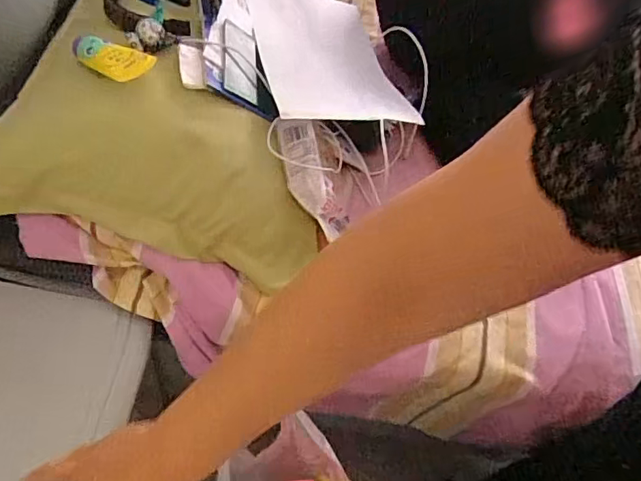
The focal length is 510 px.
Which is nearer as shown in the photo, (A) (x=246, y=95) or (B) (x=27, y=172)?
(B) (x=27, y=172)

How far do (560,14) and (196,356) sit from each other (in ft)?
2.451

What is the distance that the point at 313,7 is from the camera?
792mm

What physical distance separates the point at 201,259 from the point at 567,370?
473mm

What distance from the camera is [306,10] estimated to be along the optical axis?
780 millimetres

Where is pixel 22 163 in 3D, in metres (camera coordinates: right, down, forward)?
(-0.325, -0.083, 0.523)

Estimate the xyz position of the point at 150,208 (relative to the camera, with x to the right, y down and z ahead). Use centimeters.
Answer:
(-19.5, -3.7, 56.7)

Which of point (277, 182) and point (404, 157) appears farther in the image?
point (404, 157)

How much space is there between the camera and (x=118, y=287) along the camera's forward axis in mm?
606

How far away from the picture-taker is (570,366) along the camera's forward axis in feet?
2.267

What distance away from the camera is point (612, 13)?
849mm

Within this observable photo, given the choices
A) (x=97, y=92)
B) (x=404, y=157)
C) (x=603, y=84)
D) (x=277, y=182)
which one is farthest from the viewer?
(x=404, y=157)

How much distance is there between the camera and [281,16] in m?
0.748

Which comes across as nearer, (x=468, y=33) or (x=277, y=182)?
(x=277, y=182)

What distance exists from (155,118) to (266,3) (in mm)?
312

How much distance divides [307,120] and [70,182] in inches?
11.30

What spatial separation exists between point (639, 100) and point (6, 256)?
650 millimetres

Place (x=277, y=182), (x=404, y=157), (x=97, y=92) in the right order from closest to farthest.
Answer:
(x=97, y=92), (x=277, y=182), (x=404, y=157)

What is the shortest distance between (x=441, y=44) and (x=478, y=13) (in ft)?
0.215

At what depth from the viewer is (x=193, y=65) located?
0.585 m

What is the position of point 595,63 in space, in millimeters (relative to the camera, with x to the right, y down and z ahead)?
(113, -74, 220)

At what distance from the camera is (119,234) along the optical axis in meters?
0.570

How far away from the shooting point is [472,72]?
2.783 ft
